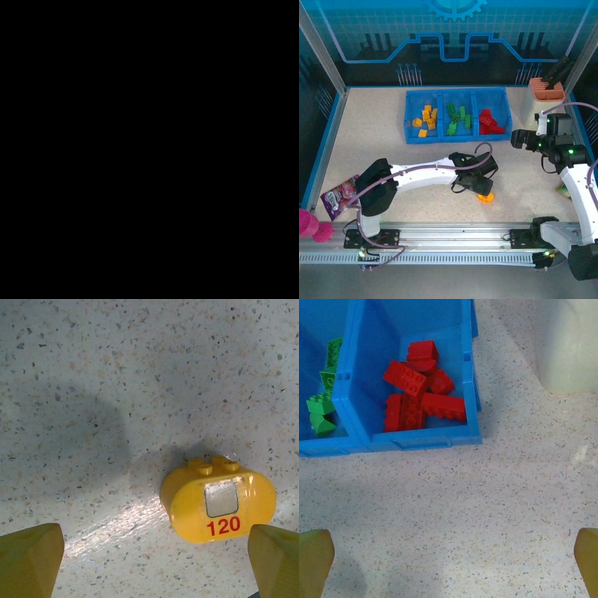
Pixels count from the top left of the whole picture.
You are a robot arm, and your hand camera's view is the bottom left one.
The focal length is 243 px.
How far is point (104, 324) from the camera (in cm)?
14.1
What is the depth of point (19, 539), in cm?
7.6
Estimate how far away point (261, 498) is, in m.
0.14
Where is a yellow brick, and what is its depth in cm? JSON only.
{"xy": [217, 508], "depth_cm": 13.4}
